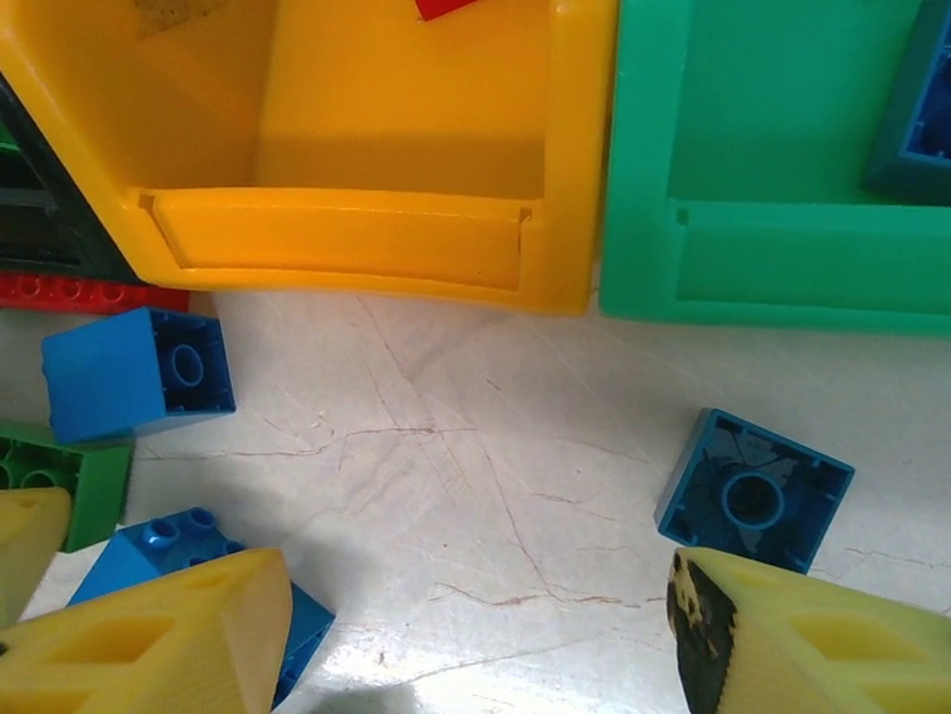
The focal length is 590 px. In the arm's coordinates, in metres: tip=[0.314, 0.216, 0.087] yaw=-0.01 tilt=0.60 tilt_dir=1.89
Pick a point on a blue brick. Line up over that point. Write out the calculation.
Blue brick: pixel (146, 551)
Where the gripper would land: (533, 509)
Gap right in the picture ≈ -0.103 m
Gap up in the picture ≈ -0.009 m
Picture right, in the arm's axes = (cos(yaw), sin(yaw)) = (cos(-0.01), sin(-0.01)) = (1.000, -0.010)
Picture up, in the arm's axes = (-sin(yaw), cos(yaw)) = (0.010, 1.000)
Move = gap right × picture right + gap up × picture up = -0.103 × (1.000, -0.010) + (-0.009) × (0.010, 1.000) = (-0.103, -0.008) m
Target = tip + move = (0.314, 0.216) + (-0.103, -0.008) = (0.211, 0.208) m
Distance to move = √((-0.103)² + (-0.008)²) = 0.103 m
Lined up already (within 0.02 m)? 0.103 ≥ 0.02, so no
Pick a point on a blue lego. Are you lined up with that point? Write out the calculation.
Blue lego: pixel (751, 494)
Where the gripper would land: (533, 509)
Gap right in the picture ≈ 0.054 m
Gap up in the picture ≈ 0.007 m
Picture right, in the arm's axes = (cos(yaw), sin(yaw)) = (cos(-0.01), sin(-0.01)) = (1.000, -0.010)
Picture up, in the arm's axes = (-sin(yaw), cos(yaw)) = (0.010, 1.000)
Move = gap right × picture right + gap up × picture up = 0.054 × (1.000, -0.010) + 0.007 × (0.010, 1.000) = (0.054, 0.006) m
Target = tip + move = (0.314, 0.216) + (0.054, 0.006) = (0.368, 0.222) m
Distance to move = √(0.054² + 0.006²) = 0.054 m
Lined up (within 0.02 m)? 0.054 ≥ 0.02, so no
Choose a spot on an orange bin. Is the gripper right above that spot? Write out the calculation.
Orange bin: pixel (354, 145)
Where the gripper would land: (533, 509)
Gap right in the picture ≈ -0.052 m
Gap up in the picture ≈ 0.110 m
Picture right, in the arm's axes = (cos(yaw), sin(yaw)) = (cos(-0.01), sin(-0.01)) = (1.000, -0.010)
Picture up, in the arm's axes = (-sin(yaw), cos(yaw)) = (0.010, 1.000)
Move = gap right × picture right + gap up × picture up = -0.052 × (1.000, -0.010) + 0.110 × (0.010, 1.000) = (-0.051, 0.111) m
Target = tip + move = (0.314, 0.216) + (-0.051, 0.111) = (0.263, 0.327) m
Distance to move = √((-0.051)² + 0.111²) = 0.122 m
Lined up (within 0.02 m)? 0.122 ≥ 0.02, so no
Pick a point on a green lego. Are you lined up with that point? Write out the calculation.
Green lego: pixel (91, 472)
Where the gripper would land: (533, 509)
Gap right in the picture ≈ -0.134 m
Gap up in the picture ≈ 0.011 m
Picture right, in the arm's axes = (cos(yaw), sin(yaw)) = (cos(-0.01), sin(-0.01)) = (1.000, -0.010)
Picture up, in the arm's axes = (-sin(yaw), cos(yaw)) = (0.010, 1.000)
Move = gap right × picture right + gap up × picture up = -0.134 × (1.000, -0.010) + 0.011 × (0.010, 1.000) = (-0.134, 0.012) m
Target = tip + move = (0.314, 0.216) + (-0.134, 0.012) = (0.180, 0.228) m
Distance to move = √((-0.134)² + 0.012²) = 0.135 m
Lined up (within 0.02 m)? 0.135 ≥ 0.02, so no
